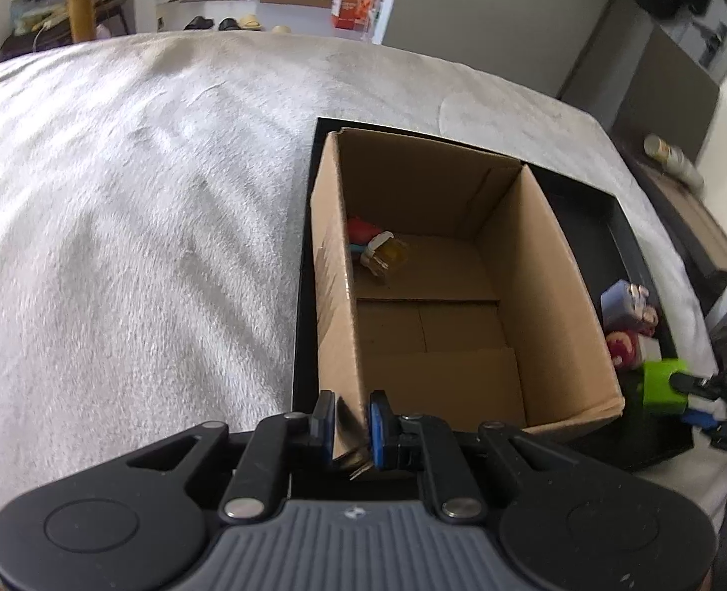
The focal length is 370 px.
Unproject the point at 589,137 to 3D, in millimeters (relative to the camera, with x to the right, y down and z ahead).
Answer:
(447, -315, 590)

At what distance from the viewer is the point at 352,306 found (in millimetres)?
155

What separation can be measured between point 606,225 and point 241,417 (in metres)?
0.49

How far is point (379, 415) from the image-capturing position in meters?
0.11

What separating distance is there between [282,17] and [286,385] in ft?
7.83

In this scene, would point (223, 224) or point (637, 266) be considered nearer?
point (223, 224)

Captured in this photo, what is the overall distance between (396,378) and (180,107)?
1.379ft

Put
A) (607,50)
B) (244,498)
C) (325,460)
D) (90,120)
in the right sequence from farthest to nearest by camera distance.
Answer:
(607,50) > (90,120) > (325,460) > (244,498)

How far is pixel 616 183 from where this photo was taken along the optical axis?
1.683 feet

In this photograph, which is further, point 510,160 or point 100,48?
point 100,48

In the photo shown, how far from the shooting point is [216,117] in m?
0.39

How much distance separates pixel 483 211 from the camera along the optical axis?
0.921 ft

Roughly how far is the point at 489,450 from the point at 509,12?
1.73m

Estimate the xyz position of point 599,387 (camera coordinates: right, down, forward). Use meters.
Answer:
(0.132, 0.050, 0.174)

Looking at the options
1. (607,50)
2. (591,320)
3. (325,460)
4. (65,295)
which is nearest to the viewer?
(325,460)

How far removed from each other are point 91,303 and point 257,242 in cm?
14.4

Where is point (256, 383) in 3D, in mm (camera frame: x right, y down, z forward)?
(-69, 56, 228)

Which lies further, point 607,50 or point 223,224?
point 607,50

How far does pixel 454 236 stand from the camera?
11.94 inches

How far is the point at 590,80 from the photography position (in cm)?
122.9

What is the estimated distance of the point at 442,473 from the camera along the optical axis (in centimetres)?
7.0

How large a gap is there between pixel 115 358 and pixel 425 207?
0.833 ft

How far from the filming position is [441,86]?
21.59 inches
